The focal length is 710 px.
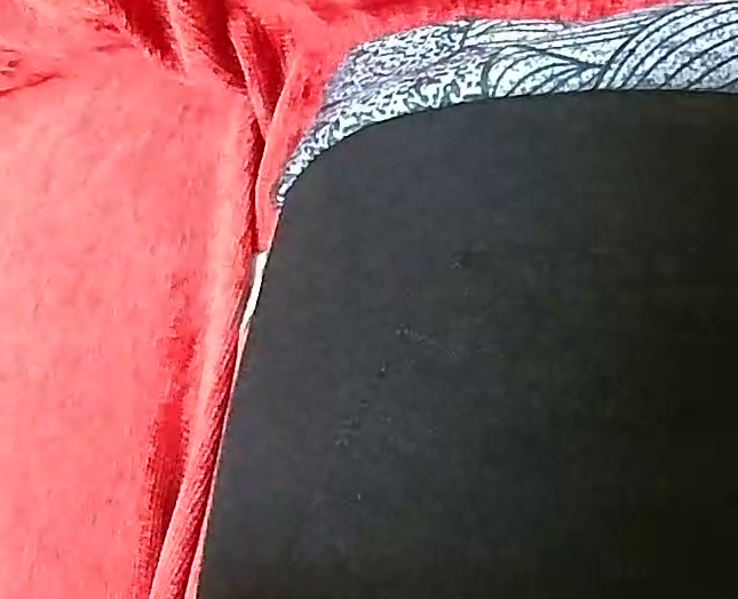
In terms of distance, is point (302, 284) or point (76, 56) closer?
point (302, 284)

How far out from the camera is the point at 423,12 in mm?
253

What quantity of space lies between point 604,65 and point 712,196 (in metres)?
0.04

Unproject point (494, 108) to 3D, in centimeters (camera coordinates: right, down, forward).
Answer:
(2.9, -4.8, 17.1)

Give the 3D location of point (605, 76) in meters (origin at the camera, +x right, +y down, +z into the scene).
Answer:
(0.055, -0.057, 0.162)

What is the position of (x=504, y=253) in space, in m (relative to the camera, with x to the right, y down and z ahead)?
(0.029, -0.010, 0.154)

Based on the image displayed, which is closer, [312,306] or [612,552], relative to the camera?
[612,552]

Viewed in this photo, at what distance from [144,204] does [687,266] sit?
0.692 feet

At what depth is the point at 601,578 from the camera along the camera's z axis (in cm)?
11.4

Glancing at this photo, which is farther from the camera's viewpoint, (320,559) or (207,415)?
(207,415)

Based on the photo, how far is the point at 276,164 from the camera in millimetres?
259

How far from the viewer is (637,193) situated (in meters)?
0.15

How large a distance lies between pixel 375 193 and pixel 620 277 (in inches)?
2.56

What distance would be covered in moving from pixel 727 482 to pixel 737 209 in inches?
2.35

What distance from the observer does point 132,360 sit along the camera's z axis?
9.56 inches

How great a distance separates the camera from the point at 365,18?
26.2 centimetres

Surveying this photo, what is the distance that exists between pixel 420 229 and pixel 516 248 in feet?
0.08

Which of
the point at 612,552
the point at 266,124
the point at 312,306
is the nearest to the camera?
the point at 612,552

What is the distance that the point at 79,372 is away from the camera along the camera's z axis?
9.91 inches

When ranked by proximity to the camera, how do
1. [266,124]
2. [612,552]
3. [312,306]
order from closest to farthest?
[612,552], [312,306], [266,124]

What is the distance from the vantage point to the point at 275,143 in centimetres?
26.3

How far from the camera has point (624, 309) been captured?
138 mm

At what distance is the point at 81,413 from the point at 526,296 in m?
0.17
